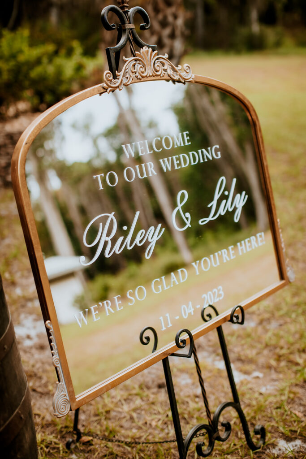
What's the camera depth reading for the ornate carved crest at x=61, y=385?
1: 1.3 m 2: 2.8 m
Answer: 1
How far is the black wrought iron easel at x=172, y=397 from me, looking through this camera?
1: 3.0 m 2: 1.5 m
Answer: 2
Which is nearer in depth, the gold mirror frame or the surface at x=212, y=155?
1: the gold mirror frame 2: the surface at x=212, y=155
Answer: 1
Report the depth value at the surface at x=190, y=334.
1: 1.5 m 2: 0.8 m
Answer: 1
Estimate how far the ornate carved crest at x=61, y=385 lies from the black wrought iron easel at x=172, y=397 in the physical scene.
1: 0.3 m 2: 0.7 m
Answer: 1
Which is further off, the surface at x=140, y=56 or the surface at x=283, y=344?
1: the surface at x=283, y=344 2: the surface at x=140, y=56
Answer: 1
